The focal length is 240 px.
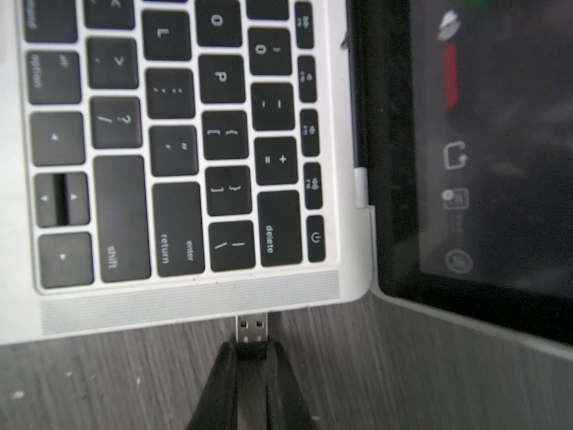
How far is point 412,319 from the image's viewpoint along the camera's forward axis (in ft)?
0.383

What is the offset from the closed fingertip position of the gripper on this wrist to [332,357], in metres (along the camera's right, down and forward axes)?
(0.031, 0.006, 0.012)

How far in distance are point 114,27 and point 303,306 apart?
0.115m

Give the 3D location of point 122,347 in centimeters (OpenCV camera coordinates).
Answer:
(-6.0, 4.5, 8.0)

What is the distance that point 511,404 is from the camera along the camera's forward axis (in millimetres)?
135

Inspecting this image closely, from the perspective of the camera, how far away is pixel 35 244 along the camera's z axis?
0.222 feet

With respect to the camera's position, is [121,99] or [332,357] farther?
[332,357]

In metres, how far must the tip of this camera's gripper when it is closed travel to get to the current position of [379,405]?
0.063

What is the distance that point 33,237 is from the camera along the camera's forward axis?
0.067 meters

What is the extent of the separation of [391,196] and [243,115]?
60mm

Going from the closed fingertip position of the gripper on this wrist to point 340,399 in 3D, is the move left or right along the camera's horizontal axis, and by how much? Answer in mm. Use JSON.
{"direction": "right", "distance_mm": 35}

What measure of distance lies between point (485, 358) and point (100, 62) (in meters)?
0.200

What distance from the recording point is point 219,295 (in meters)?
0.085

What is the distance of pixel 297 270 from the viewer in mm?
93

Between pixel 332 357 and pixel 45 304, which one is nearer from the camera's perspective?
pixel 45 304

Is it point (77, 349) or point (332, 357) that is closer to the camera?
point (77, 349)

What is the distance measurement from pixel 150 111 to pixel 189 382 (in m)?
0.094

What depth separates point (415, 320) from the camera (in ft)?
0.385

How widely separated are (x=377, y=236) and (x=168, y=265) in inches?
3.11

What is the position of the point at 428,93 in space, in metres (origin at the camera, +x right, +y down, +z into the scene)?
(0.043, -0.035, 0.080)

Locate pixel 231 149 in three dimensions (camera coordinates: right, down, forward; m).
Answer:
(-0.020, -0.022, 0.085)

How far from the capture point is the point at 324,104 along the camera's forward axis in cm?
9.4

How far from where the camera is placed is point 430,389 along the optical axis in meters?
0.121

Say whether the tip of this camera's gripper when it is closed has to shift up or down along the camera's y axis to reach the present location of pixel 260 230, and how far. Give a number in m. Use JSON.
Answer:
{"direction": "up", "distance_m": 0.046}

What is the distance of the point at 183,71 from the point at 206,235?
5.4cm
